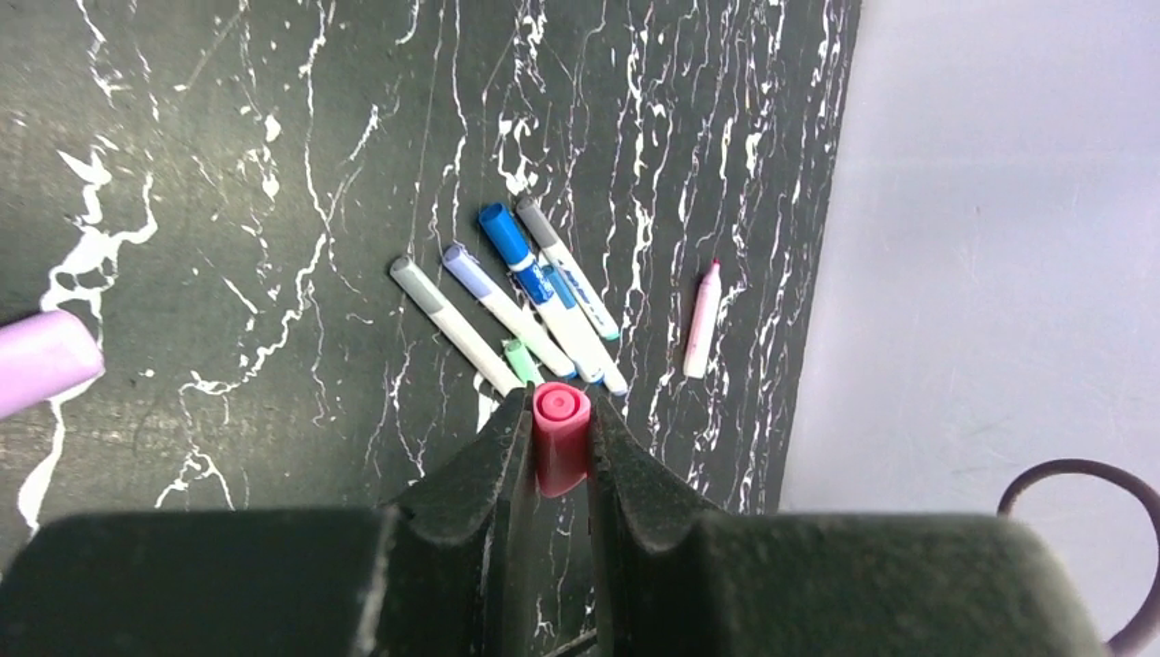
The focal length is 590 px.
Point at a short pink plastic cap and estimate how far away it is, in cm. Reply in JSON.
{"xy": [561, 441], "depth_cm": 12.9}
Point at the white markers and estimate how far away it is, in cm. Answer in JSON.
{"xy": [515, 315], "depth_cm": 33.1}
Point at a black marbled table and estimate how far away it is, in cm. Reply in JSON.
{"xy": [205, 164], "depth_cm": 21.2}
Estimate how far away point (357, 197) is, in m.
0.259
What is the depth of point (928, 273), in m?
0.695
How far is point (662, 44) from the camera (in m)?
0.414
